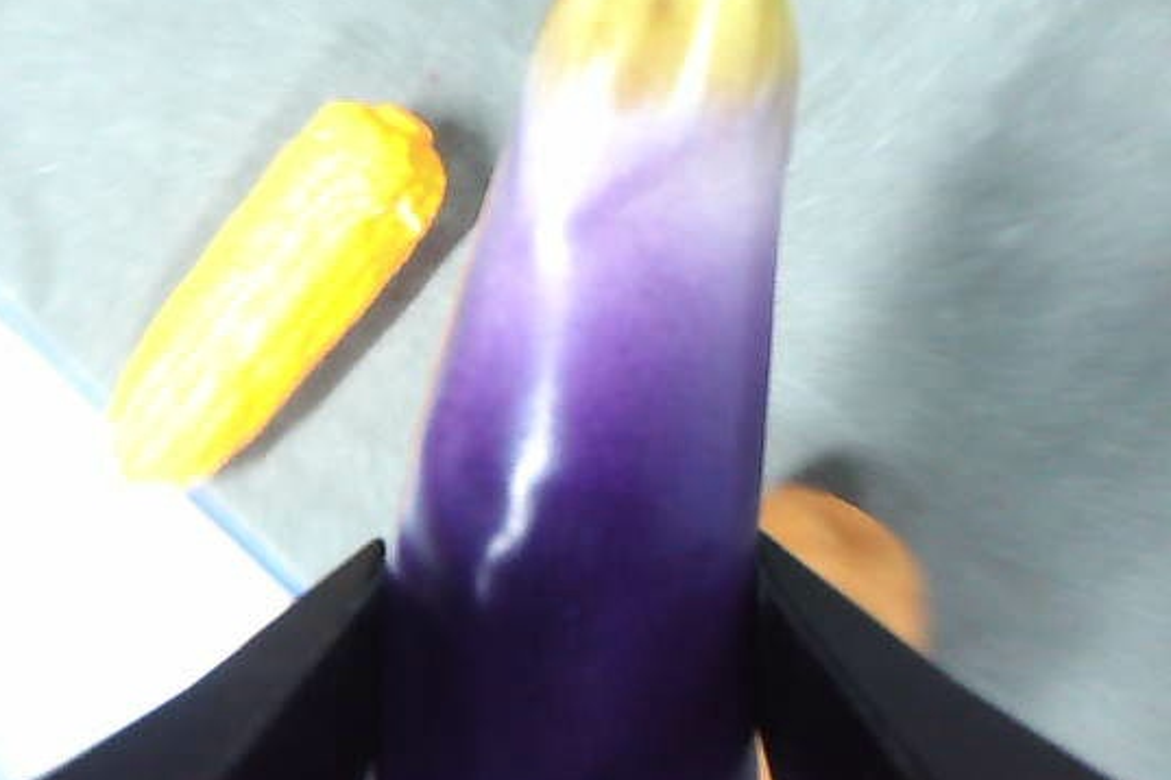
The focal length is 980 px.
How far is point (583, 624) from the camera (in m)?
0.091
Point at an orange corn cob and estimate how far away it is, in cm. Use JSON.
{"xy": [349, 195], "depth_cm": 26.2}
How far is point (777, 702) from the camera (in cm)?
10.1
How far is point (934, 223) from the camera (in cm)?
28.0
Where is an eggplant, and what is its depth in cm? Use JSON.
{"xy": [568, 717], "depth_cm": 9.1}
